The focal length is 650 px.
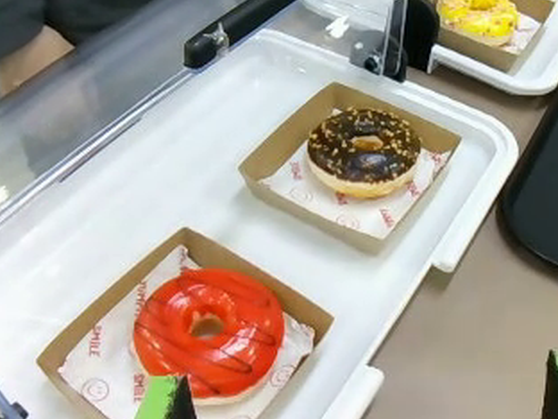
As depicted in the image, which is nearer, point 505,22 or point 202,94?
point 202,94

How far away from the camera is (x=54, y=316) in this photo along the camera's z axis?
43.7cm

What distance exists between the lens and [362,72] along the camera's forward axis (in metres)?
0.604

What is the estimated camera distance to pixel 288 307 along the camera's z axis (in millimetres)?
431

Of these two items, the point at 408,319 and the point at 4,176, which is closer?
the point at 4,176

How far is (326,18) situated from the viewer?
574 mm

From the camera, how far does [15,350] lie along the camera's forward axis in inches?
16.45

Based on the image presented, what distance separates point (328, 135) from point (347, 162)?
0.036 meters

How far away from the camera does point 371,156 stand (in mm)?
517

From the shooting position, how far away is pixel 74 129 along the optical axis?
300 mm

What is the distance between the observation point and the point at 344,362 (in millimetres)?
415

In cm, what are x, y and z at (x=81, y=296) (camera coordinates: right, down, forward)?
(-14.2, 6.2, 44.9)

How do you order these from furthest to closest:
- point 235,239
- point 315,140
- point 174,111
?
point 174,111 → point 315,140 → point 235,239

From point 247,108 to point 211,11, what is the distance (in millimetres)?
228

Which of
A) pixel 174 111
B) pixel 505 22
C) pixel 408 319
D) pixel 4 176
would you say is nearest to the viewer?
pixel 4 176

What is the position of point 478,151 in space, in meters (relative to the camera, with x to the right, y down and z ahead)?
(0.175, -0.051, 0.550)

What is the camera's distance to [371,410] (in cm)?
40.0

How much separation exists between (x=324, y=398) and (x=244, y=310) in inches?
2.96

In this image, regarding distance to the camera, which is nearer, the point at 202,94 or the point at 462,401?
the point at 462,401

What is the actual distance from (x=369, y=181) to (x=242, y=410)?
20.6 cm

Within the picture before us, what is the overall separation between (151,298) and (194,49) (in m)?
0.174

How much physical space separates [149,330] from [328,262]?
143 millimetres

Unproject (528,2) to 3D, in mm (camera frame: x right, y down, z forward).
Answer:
(299, -250, 715)
